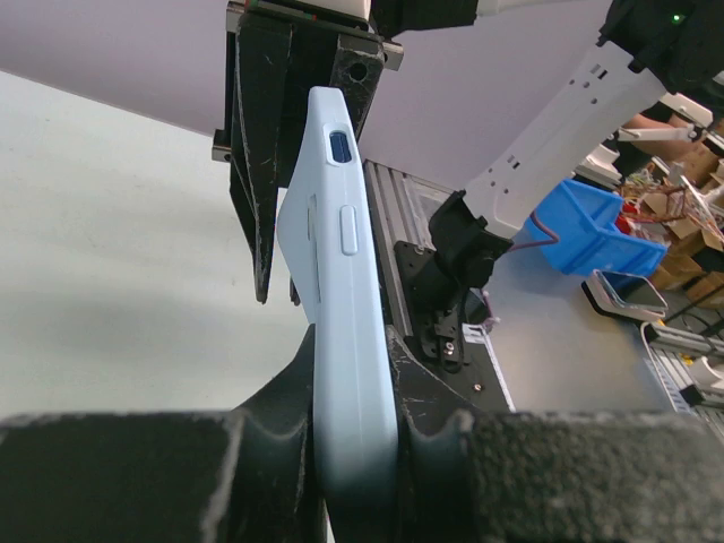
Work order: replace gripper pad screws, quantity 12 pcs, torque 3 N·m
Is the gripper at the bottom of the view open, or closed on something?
It is closed on a slim pale blue object.
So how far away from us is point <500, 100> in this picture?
Approximately 73.1 cm.
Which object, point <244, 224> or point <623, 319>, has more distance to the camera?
Point <623, 319>.
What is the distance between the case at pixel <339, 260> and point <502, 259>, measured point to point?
Approximately 70.4 cm.
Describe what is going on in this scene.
A dark gripper holds a slim, pale blue object upright, while another black gripper reaches in from above. A white and black robot arm stands behind them beside a metal rail. In the background on the right are a blue plastic bin, some cardboard boxes and a clutter of cables.
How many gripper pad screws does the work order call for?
The work order calls for 12 pcs.
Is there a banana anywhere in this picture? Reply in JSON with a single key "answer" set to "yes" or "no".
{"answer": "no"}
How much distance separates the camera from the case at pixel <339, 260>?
Approximately 10.6 cm.
